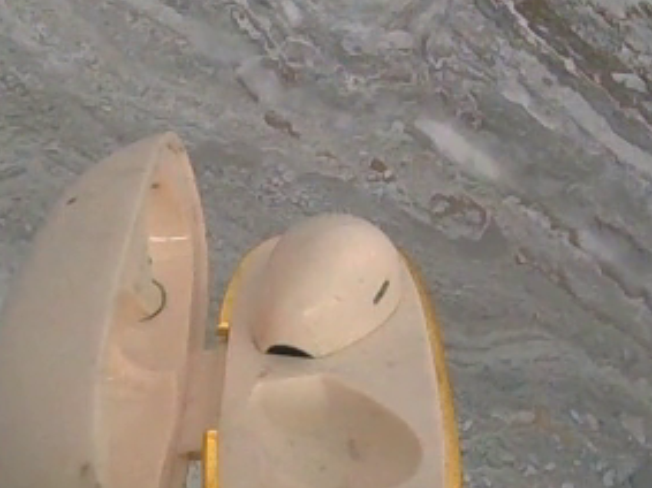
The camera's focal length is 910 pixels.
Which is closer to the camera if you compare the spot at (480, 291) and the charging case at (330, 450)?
The nearer one is the charging case at (330, 450).
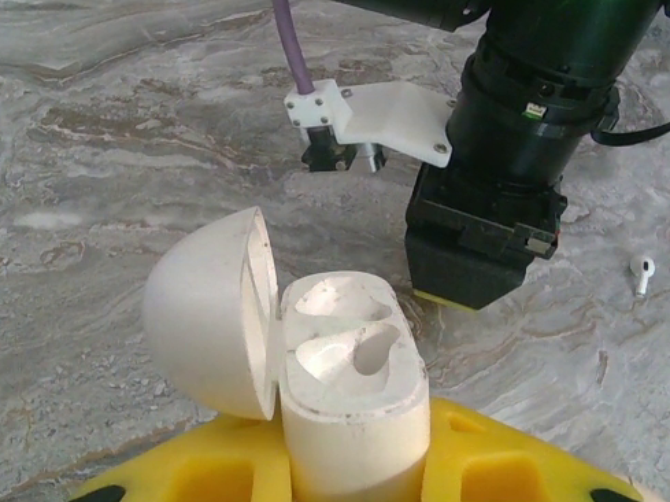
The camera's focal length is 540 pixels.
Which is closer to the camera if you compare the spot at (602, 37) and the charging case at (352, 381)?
The nearer one is the charging case at (352, 381).
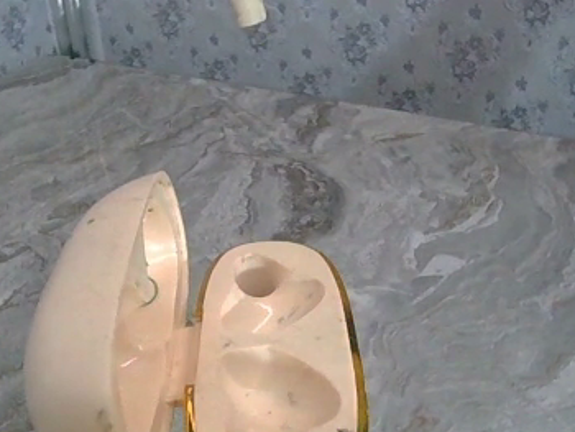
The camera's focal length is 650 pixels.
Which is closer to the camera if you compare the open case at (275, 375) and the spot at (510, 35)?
The nearer one is the open case at (275, 375).
